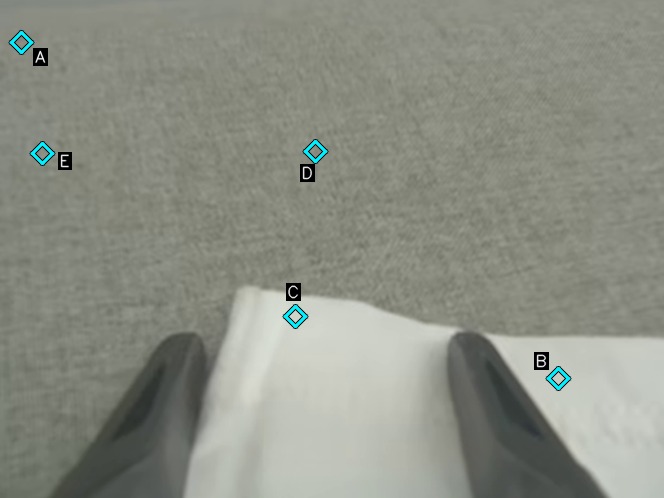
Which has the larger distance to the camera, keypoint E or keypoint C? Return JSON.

{"value": "keypoint E"}

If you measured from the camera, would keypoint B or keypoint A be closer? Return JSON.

{"value": "keypoint B"}

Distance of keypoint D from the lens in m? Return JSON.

{"value_m": 0.13}

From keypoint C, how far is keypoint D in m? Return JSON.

{"value_m": 0.04}

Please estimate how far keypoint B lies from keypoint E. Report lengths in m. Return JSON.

{"value_m": 0.11}

